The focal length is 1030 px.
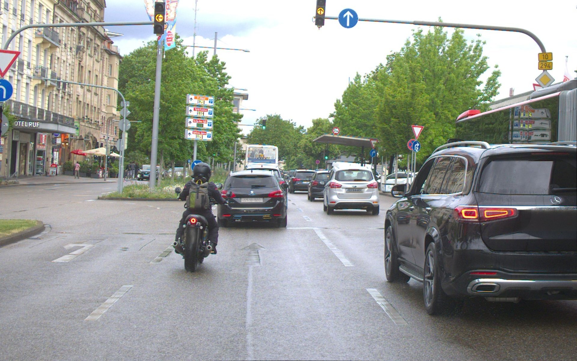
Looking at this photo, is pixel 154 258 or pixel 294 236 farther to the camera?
pixel 294 236

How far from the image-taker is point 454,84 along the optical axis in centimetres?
7857

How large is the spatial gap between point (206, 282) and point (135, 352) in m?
5.38

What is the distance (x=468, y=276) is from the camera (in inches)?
378

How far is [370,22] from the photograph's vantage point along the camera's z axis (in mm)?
29548

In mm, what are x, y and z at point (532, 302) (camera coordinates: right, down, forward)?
(2255, 1145, 9461)

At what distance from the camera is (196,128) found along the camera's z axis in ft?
163

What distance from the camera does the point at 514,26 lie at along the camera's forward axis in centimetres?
2990

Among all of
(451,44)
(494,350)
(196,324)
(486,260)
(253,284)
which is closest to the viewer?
(494,350)

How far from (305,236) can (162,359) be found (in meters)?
14.9

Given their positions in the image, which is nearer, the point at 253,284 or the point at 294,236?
the point at 253,284

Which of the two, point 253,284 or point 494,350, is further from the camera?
point 253,284

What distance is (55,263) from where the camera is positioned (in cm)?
1569

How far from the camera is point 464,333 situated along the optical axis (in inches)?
380

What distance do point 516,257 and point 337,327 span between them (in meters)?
1.82

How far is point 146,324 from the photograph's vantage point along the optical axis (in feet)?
32.8

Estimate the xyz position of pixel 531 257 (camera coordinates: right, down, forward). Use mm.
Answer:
(2216, 726, 9307)

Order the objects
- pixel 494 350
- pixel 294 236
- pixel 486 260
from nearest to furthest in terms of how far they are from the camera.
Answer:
pixel 494 350 < pixel 486 260 < pixel 294 236

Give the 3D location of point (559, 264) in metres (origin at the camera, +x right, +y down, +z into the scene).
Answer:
(2.47, 0.78, 9.32)

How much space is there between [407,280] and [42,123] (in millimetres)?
67152

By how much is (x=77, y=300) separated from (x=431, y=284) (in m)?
3.97

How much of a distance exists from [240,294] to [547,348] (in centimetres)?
439

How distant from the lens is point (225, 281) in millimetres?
13728
